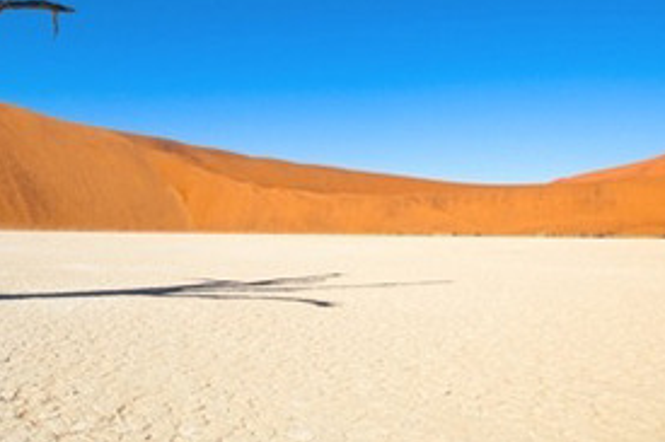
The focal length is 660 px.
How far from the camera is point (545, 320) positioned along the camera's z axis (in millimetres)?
9058

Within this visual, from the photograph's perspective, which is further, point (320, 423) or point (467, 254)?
point (467, 254)

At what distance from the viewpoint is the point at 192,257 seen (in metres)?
19.0

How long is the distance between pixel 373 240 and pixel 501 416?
1140 inches

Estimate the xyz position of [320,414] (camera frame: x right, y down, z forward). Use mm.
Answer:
(-113, 1275, 4504)

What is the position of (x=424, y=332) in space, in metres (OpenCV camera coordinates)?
(0.96, 1.23, 7.79)

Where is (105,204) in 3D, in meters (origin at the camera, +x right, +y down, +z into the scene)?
(-17.51, -1.27, 48.42)

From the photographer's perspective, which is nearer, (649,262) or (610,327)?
(610,327)

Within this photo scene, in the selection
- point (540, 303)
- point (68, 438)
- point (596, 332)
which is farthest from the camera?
point (540, 303)

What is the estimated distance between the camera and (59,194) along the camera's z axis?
46648 mm

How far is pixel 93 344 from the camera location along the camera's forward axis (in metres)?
6.14

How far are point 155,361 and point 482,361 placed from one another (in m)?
2.95

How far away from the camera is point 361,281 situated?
1322 centimetres

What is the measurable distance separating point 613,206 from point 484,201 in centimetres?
893

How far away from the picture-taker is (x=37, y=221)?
137ft

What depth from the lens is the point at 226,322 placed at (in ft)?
25.4

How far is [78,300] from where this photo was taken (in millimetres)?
8896

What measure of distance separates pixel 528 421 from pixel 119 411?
2653 mm

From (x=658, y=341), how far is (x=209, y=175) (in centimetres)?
5105

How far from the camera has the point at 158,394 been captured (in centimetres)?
466

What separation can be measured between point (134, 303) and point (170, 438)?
17.6 ft

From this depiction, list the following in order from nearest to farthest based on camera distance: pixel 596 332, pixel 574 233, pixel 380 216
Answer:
pixel 596 332 < pixel 574 233 < pixel 380 216
